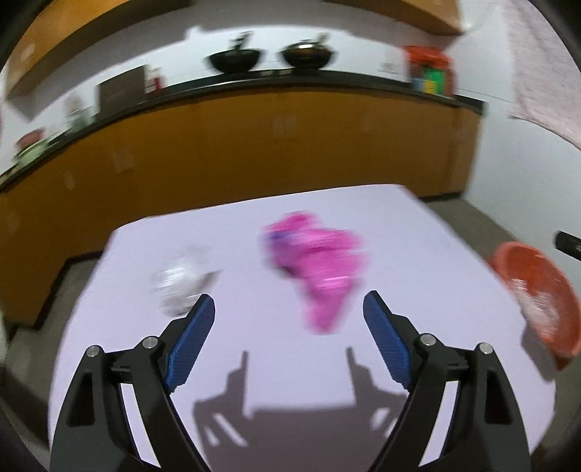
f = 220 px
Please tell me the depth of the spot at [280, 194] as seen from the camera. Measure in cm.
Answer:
Close to 111.5 centimetres.
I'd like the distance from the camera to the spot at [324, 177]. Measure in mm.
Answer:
1116 millimetres from the camera.
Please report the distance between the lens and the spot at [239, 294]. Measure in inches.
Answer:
Close to 9.3 inches.
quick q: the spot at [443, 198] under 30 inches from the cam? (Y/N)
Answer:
N.
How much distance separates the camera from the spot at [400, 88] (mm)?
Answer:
It's roughly 881 millimetres from the lens.
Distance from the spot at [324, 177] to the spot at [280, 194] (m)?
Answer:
I'd say 0.246 metres.
